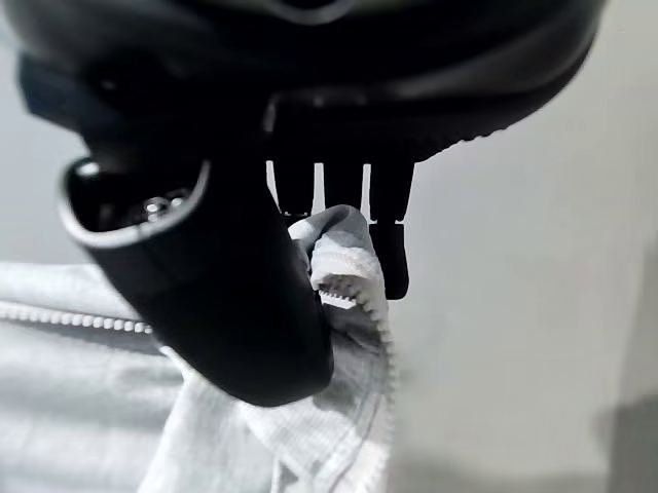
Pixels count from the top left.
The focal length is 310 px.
### Guess how far pixel (500, 127) is from the lens. Answer in cm. No need to be exact. Reply in plain English.
In this image, the depth of pixel (500, 127) is roughly 8 centimetres.

### Could you work out the distance between pixel (113, 172) and pixel (500, 127) (cm)? No need to be exact. Reply in plain English.
Between pixel (113, 172) and pixel (500, 127), the distance is 9 centimetres.

### Please tell me the depth of pixel (329, 407) as seen from the camera. Answer in cm. No need to be exact. Reply in plain English.
The photo places pixel (329, 407) at a depth of 11 centimetres.

### Check whether pixel (113, 172) lies at a greater depth than pixel (381, 377).
No

### From where this photo was taken, how far away is pixel (165, 342) (cm)? No need to be exact. Reply in plain English.
Pixel (165, 342) appears at a camera distance of 8 centimetres.

